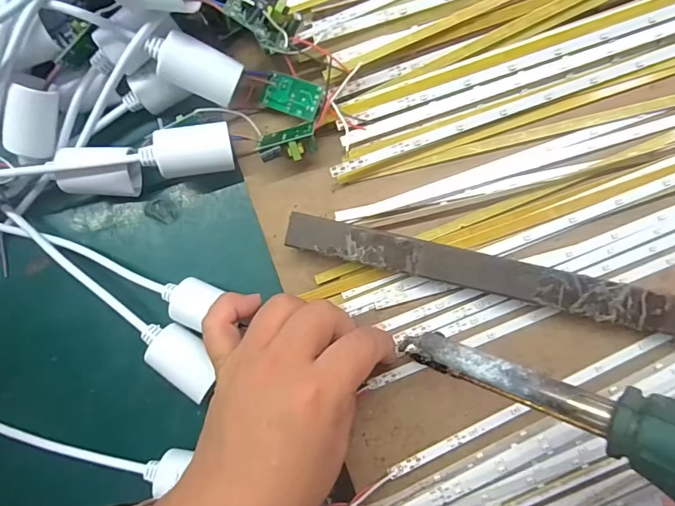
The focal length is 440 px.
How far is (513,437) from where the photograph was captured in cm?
23.5

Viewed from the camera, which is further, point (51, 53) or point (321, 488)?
point (51, 53)

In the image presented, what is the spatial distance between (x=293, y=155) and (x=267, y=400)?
5.30 inches

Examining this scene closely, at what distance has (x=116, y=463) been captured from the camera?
0.26 meters

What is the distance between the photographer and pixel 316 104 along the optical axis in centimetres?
25.5

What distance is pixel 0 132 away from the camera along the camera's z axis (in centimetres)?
25.7

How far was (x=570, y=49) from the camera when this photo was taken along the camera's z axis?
9.72 inches

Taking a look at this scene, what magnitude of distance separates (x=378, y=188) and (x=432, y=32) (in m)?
0.09

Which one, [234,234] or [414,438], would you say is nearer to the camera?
[414,438]

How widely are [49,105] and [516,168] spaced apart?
276mm

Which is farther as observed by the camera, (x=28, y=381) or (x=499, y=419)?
(x=28, y=381)

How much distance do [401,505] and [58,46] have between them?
12.51 inches

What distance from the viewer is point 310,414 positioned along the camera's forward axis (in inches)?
7.48

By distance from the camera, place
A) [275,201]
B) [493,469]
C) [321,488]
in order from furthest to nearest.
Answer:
[275,201], [493,469], [321,488]

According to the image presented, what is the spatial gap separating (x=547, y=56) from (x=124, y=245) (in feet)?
0.91

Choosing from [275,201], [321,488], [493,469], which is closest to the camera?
[321,488]

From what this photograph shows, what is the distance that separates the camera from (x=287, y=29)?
0.771 feet

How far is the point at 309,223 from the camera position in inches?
9.68

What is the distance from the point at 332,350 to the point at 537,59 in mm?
196

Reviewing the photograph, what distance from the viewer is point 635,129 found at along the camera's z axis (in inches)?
9.66

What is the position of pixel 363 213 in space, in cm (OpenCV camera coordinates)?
(1.5, -2.3, 26.0)

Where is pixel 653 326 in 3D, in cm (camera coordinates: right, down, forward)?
(15.8, 3.7, 22.5)

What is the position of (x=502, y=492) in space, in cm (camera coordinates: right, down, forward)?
(8.9, 12.8, 23.8)
